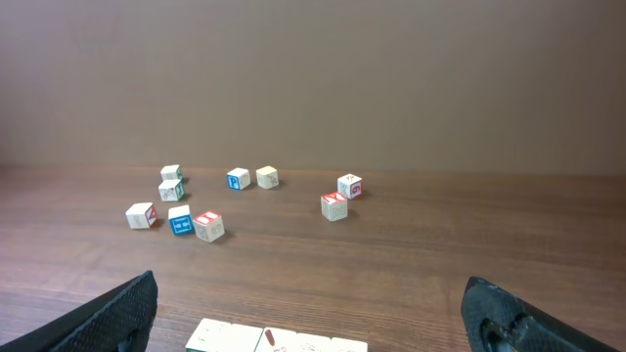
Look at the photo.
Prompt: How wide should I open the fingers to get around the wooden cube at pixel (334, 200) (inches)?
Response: about 1.4 in

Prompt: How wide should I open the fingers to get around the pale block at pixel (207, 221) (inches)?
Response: about 1.7 in

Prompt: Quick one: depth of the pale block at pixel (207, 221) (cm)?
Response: about 44.0 cm

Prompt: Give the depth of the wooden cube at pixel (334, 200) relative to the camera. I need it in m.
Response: about 0.470 m

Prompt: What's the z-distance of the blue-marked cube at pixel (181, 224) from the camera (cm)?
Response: about 46.4 cm

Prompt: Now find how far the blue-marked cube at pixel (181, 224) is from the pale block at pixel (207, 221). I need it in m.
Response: about 0.054 m

